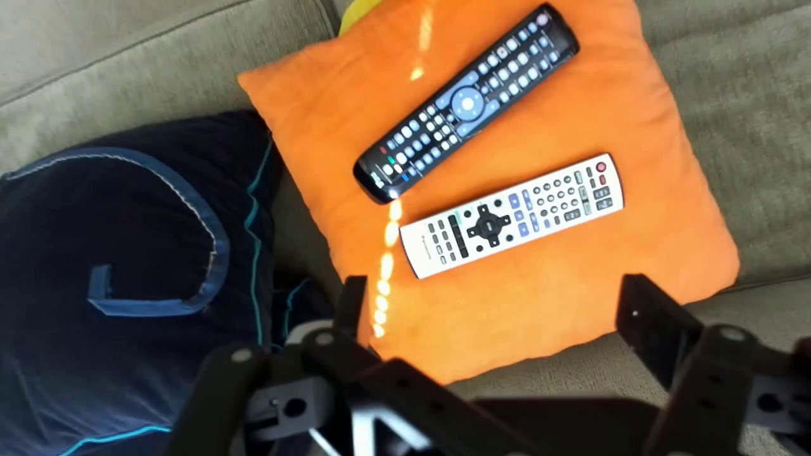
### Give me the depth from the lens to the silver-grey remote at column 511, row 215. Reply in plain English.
The silver-grey remote at column 511, row 215 sits 40.0 cm from the camera.

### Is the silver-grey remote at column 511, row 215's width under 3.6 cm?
nope

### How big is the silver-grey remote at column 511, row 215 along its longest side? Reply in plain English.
Judging from the image, the silver-grey remote at column 511, row 215 is about 19.4 cm long.

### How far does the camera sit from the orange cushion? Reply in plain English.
The orange cushion appears at a camera distance of 42.7 cm.

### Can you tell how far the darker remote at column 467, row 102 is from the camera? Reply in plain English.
From the look of it, the darker remote at column 467, row 102 is 37.8 cm from the camera.

